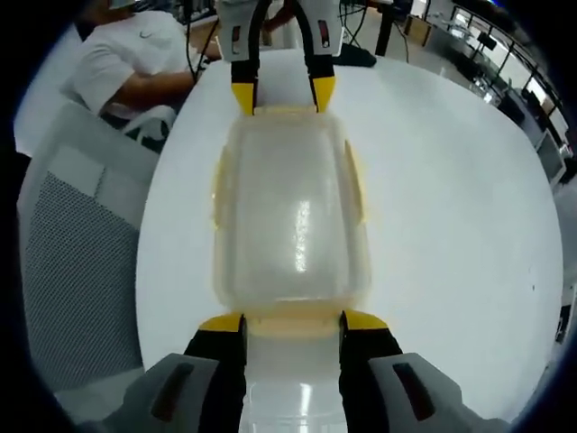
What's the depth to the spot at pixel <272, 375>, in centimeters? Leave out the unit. 11.6
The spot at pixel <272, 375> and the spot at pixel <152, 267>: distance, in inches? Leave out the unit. 5.8
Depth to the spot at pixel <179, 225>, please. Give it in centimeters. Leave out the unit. 15.7
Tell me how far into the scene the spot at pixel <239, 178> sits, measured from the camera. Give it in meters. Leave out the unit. 0.140
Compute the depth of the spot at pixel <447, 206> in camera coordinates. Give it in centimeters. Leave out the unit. 15.1
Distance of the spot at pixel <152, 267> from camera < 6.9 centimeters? no
